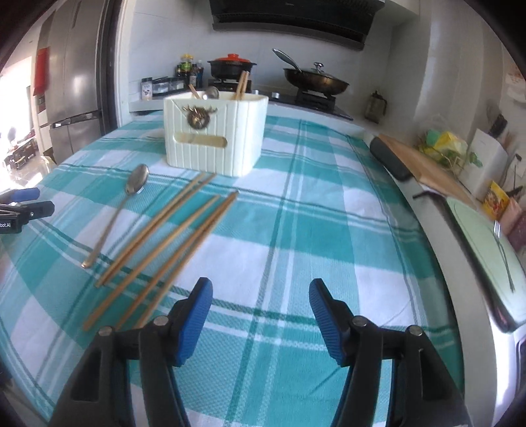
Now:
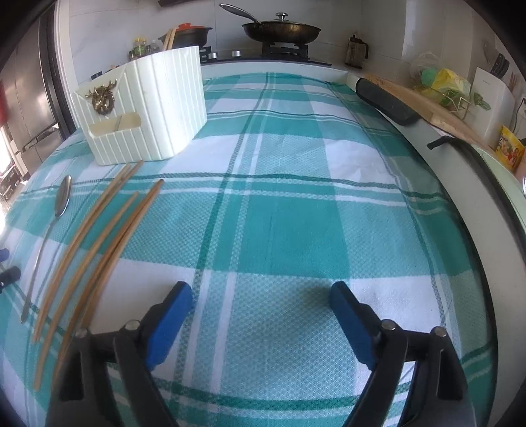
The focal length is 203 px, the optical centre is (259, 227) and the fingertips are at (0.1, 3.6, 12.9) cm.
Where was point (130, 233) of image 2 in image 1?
[219, 220]
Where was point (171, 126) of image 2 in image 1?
[245, 156]
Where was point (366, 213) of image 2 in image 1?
[364, 234]
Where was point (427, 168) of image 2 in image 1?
[411, 212]
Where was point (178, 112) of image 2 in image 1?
[251, 147]
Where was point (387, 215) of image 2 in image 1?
[377, 237]
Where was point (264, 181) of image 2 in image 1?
[306, 206]
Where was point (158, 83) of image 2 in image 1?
[247, 123]
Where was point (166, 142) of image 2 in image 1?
[239, 166]
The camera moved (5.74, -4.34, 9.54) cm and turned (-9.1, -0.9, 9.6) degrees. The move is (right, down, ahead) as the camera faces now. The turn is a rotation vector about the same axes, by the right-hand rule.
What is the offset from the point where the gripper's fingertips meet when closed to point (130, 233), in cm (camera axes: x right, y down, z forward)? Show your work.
Same point in image 1: (219, 220)
Lens distortion: too large to triangulate
Estimated depth ≈ 14.1 cm
Right of the camera ≈ -10.6 cm
Down from the camera ≈ 0.5 cm
Offset = (right, down, depth) − fingertips = (-10.6, 0.5, 14.1) − (0.1, 3.6, 12.9) = (-10.7, -3.1, 1.2) cm
Would the fingertips close on that exact spot? no
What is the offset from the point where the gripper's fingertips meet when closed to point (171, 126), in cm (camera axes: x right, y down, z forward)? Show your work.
Same point in image 1: (245, 156)
Lens distortion: too large to triangulate
Estimated depth ≈ 18.7 cm
Right of the camera ≈ -9.7 cm
Down from the camera ≈ -11.0 cm
Offset = (right, down, depth) − fingertips = (-9.7, -11.0, 18.7) − (0.1, 3.6, 12.9) = (-9.8, -14.6, 5.8) cm
Would the fingertips close on that exact spot? no
